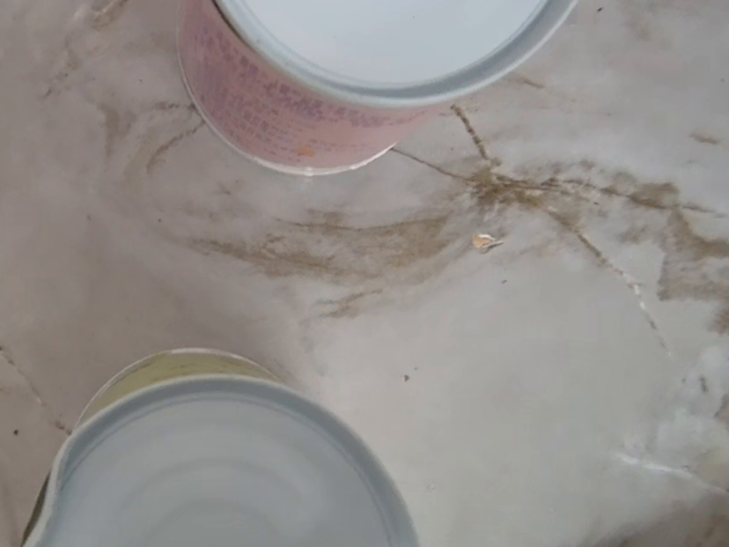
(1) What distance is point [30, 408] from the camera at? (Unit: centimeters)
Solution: 14.2
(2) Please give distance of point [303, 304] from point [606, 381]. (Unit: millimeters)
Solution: 87
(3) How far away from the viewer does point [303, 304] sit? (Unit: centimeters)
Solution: 16.8
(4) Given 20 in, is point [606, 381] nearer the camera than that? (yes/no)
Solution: yes
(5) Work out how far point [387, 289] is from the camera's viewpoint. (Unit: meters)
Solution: 0.176
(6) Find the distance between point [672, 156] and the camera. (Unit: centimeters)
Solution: 20.2
